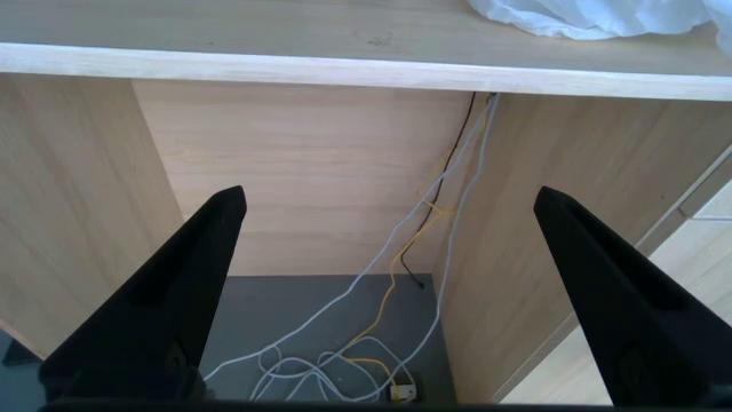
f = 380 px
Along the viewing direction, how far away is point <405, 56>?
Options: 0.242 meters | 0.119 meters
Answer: 0.242 meters
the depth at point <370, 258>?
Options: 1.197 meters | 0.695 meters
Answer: 1.197 meters
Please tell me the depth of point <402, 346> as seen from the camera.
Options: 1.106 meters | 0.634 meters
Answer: 1.106 meters
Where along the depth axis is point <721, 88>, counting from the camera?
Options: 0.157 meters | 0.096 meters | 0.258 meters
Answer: 0.258 meters
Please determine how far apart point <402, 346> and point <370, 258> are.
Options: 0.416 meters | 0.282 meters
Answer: 0.282 meters
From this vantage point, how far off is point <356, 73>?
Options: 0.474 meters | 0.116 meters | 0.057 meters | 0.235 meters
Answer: 0.235 meters
